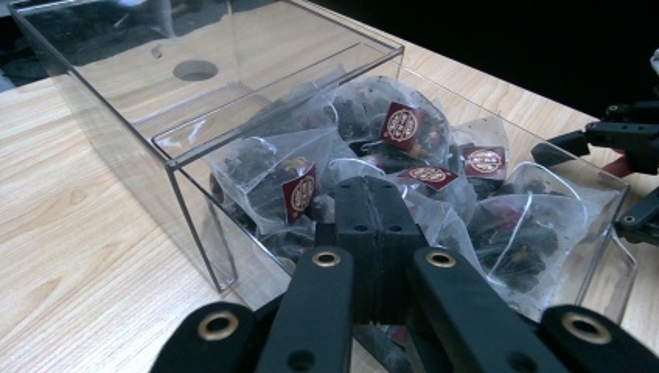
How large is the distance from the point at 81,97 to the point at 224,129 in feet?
0.324

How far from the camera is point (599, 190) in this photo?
0.161 metres

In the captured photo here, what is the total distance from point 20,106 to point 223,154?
30.2cm

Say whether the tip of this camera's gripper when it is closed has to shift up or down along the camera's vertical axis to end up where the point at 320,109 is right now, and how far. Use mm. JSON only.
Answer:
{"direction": "up", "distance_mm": 44}

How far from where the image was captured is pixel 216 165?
0.134 m

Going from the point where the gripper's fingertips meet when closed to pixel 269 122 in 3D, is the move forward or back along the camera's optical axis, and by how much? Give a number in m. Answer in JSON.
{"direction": "forward", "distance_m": 0.035}

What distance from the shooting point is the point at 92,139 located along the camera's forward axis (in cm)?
25.6

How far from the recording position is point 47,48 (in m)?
0.177

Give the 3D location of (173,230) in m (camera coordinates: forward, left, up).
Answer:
(0.198, 0.092, -0.026)

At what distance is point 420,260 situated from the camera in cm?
7.3

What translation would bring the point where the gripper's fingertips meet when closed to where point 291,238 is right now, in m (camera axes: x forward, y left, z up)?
(0.016, 0.024, -0.012)

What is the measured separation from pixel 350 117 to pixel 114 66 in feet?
0.672

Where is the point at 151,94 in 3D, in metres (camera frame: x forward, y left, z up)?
(0.300, 0.159, 0.083)

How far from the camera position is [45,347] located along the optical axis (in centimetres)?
18.0

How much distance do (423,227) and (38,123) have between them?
34.8 cm

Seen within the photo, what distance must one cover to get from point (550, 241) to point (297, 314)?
12.8cm

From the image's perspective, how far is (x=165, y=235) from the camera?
0.231m

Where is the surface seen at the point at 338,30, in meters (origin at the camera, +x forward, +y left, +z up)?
(0.235, -0.006, 0.110)

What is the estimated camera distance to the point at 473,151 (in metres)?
0.184

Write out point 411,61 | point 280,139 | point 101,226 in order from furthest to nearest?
point 411,61 → point 101,226 → point 280,139

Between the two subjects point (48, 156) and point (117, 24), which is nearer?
point (117, 24)

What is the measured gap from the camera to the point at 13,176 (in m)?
0.254

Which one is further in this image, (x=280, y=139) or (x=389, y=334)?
(x=280, y=139)

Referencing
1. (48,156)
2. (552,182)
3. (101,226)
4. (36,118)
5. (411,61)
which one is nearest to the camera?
(552,182)

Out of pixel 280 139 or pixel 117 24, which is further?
pixel 117 24

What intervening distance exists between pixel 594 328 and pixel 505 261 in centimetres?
8.6

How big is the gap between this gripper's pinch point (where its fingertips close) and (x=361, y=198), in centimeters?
1.3
